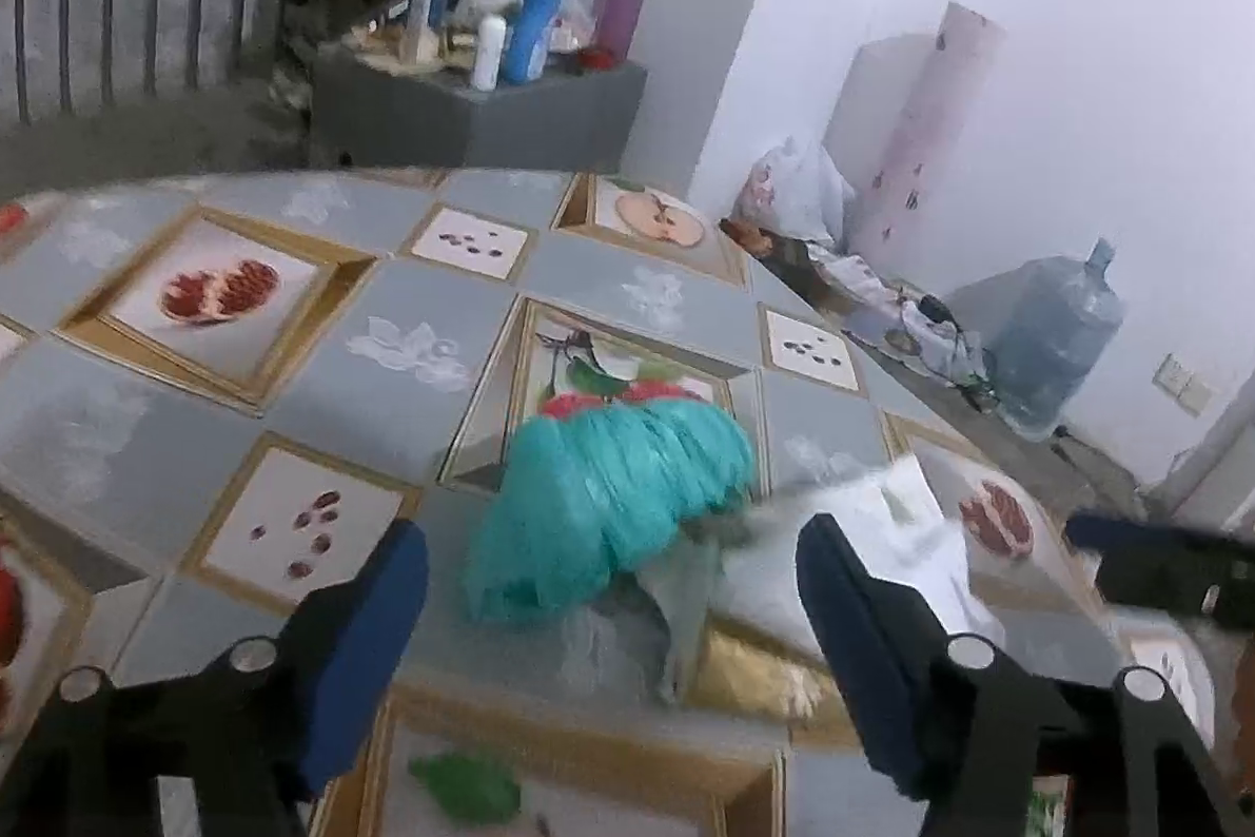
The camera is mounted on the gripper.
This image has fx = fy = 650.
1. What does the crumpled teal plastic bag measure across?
2.1 inches
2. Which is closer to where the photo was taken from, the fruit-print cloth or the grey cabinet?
the fruit-print cloth
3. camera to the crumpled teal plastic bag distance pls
7.2 inches
